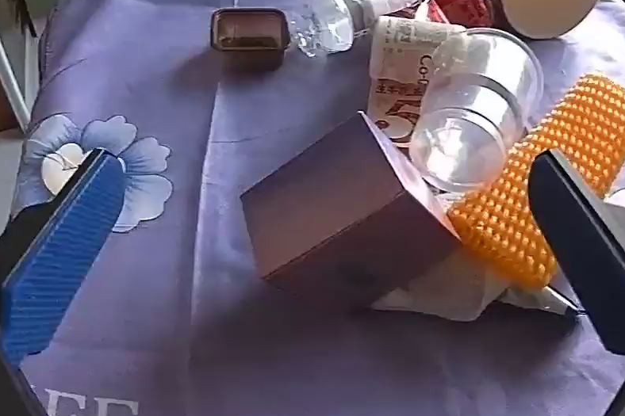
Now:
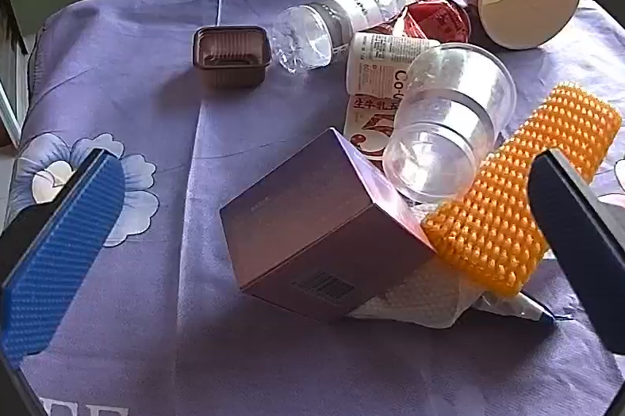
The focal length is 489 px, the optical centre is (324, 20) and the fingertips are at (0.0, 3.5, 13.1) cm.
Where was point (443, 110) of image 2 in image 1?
[472, 96]
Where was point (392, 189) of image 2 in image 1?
[418, 177]
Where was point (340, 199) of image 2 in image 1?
[366, 187]
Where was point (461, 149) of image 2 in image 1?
[491, 135]
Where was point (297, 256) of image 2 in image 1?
[322, 245]
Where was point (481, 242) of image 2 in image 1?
[510, 233]
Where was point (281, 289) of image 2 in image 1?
[303, 279]
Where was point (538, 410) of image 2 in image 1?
[559, 407]
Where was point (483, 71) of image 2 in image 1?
[511, 57]
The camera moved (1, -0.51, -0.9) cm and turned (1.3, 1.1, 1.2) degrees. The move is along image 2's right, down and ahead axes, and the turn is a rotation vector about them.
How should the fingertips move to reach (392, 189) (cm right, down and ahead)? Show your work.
Match in image 1: (418, 177)
Lens distortion: too large to triangulate
Depth by eye ~ 25.2 cm
Right of the camera ~ 3.7 cm
Down from the camera ~ 9.2 cm
Offset = (right, down, depth) - fingertips = (3.7, 9.2, 25.2) - (0.0, 3.5, 13.1) = (3.7, 5.7, 12.1) cm
Between the fingers? no
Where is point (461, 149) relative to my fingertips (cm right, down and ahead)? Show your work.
Match in image 1: (491, 135)
Lens distortion: too large to triangulate
Depth by eye ~ 26.3 cm
Right of the camera ~ 7.8 cm
Down from the camera ~ 7.3 cm
Offset = (right, down, depth) - fingertips = (7.8, 7.3, 26.3) - (0.0, 3.5, 13.1) = (7.8, 3.8, 13.2) cm
Between the fingers? no
